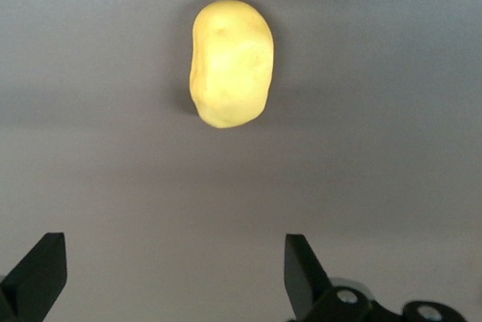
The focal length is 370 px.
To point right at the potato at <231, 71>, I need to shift 31 mm right and 84 mm up.
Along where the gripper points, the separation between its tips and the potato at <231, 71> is 90 mm.
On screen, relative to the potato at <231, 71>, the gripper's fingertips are lower.
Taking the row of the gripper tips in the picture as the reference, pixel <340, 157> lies above it.
